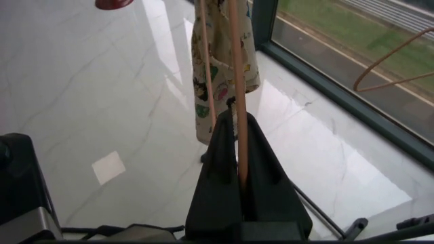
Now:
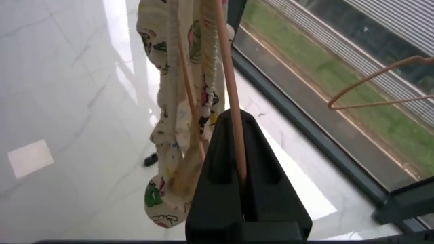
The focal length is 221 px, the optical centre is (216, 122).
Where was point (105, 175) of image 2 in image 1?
[168, 174]
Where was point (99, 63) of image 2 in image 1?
[153, 77]
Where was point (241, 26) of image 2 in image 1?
[278, 17]
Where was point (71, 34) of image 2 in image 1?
[128, 57]
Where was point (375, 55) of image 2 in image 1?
out of view
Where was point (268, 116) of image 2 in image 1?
[316, 105]
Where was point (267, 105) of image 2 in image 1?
[314, 93]
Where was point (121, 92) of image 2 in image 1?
[173, 100]
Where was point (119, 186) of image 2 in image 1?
[180, 182]
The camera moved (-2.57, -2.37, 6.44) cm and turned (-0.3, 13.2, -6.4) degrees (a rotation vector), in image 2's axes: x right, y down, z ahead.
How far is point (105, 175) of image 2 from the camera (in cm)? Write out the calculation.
Same point in image 1: (168, 174)
Lens distortion: small
Without the rotation = (168, 174) rotated by (0.3, -13.2, 6.4) degrees = (105, 168)
Shift in y = 168 - 175 = -7 px, too small to triangulate
Depth by eye ≈ 104.2 cm
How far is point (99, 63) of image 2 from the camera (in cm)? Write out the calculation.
Same point in image 1: (153, 77)
Lens distortion: small
Without the rotation = (153, 77) rotated by (0.3, -13.2, 6.4) degrees = (99, 61)
Shift in y = 61 - 63 = -2 px, too small to triangulate
Depth by eye ≈ 142.7 cm
